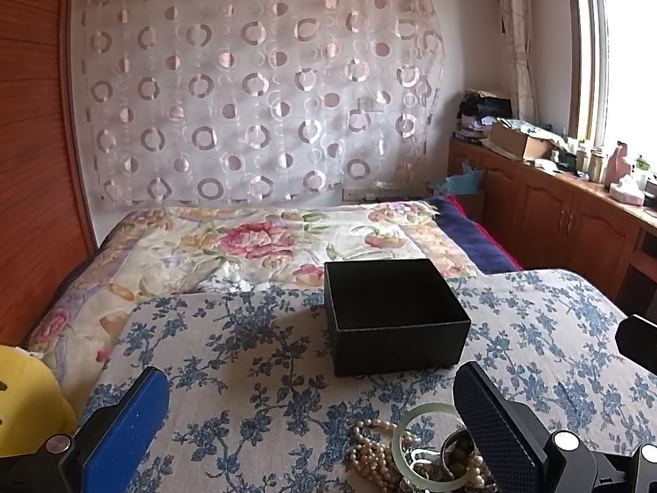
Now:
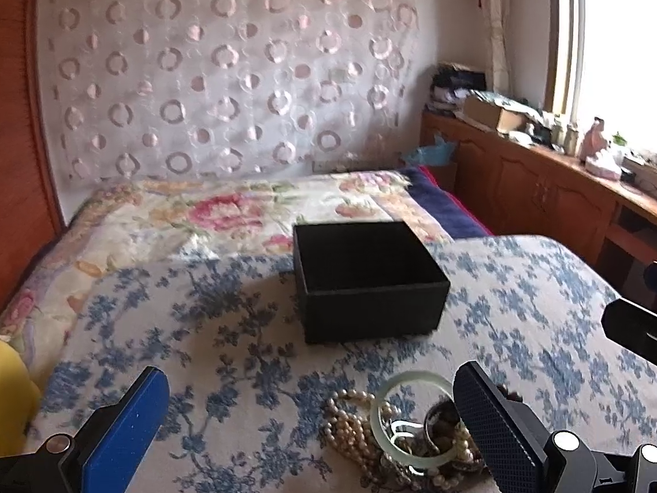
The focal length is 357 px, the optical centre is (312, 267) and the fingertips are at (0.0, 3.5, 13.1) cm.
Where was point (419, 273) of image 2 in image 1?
[441, 310]
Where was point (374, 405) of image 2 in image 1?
[396, 433]
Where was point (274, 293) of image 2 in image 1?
[307, 327]
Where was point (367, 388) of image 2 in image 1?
[391, 418]
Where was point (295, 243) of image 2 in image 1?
[326, 279]
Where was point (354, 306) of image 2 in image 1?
[382, 341]
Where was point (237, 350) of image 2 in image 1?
[270, 380]
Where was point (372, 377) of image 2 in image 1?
[396, 408]
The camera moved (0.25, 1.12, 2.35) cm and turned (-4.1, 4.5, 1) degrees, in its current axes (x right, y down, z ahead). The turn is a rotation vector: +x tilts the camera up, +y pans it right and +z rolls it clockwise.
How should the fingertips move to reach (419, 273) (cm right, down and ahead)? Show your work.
Same point in image 1: (441, 310)
Lens distortion: small
Corrected for the turn = (441, 310) rotated by (4.1, -4.5, -1) degrees = (410, 282)
Shift in x = 410 - 419 = -9 px, too small to triangulate
Depth by eye: about 35.1 cm
Right of the camera: about 10.9 cm
Down from the camera: about 0.6 cm
From the fingertips = (right, down, depth) - fingertips = (10.9, 0.6, 35.1) - (0.0, 3.5, 13.1) = (10.9, -2.9, 22.0) cm
Between the fingers? no
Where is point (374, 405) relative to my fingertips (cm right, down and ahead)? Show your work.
Same point in image 1: (396, 433)
Lens distortion: too large to triangulate
Depth by eye: about 21.8 cm
Right of the camera: about 4.1 cm
Down from the camera: about 9.0 cm
From the fingertips = (right, down, depth) - fingertips = (4.1, 9.0, 21.8) - (0.0, 3.5, 13.1) = (4.1, 5.5, 8.7) cm
Between the fingers? no
